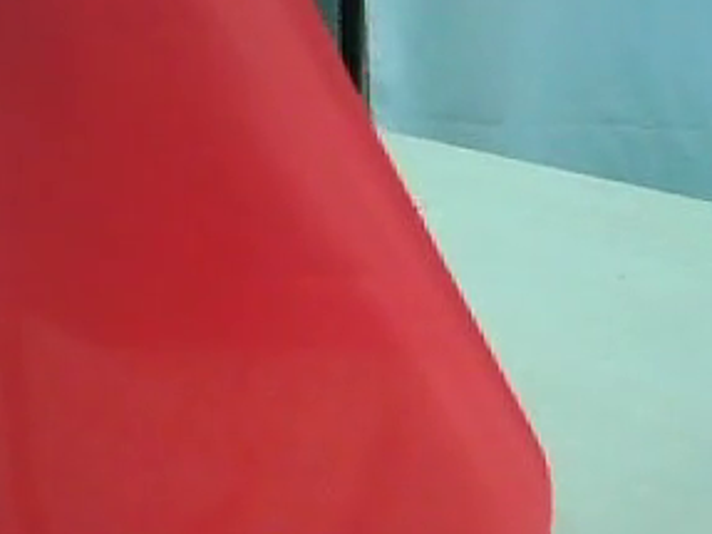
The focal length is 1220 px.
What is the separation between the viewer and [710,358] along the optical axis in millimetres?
441

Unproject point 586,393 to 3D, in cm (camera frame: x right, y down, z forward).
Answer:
(7.7, 4.3, 42.2)

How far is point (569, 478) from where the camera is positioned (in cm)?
38.1

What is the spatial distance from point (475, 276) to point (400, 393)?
0.316 metres

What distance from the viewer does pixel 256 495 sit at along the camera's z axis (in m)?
0.182

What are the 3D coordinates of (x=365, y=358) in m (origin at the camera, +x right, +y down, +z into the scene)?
(0.001, 0.013, 0.178)

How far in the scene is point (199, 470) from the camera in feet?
0.592

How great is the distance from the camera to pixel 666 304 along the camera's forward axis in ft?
1.561

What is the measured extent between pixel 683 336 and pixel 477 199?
0.133m

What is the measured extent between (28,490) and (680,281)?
14.09 inches

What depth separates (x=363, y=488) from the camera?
0.601 feet

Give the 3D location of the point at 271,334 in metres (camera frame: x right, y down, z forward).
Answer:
(-0.012, 0.010, 0.176)

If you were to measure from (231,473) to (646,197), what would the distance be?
407 mm

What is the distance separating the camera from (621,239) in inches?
20.60

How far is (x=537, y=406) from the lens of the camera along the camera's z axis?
41.6 centimetres

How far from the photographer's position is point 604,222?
0.537m

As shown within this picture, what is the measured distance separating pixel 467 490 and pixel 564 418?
0.228 meters
